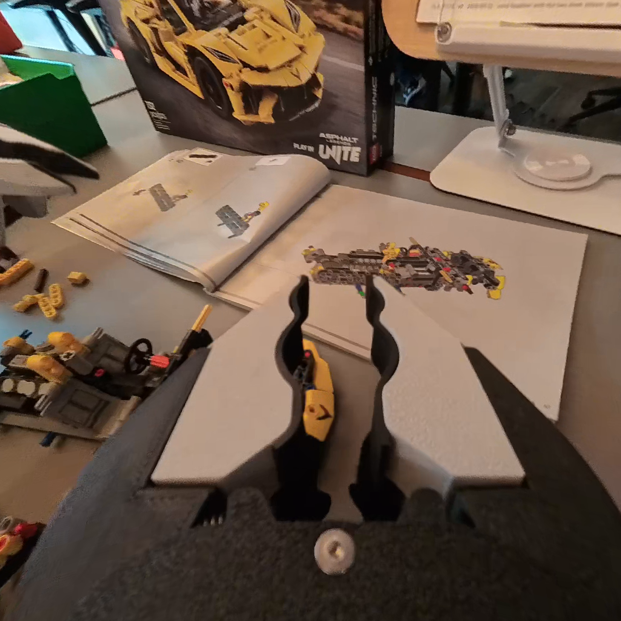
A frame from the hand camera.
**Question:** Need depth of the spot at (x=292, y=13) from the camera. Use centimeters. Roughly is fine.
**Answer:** 33

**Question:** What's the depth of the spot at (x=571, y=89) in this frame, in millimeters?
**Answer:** 2028

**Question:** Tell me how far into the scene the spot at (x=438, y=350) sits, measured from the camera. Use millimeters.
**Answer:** 90

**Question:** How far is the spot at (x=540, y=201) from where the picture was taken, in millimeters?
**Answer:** 312

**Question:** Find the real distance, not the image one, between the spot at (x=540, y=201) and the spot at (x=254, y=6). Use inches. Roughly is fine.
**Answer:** 13

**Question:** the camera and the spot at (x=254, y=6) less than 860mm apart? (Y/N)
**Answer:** Y.

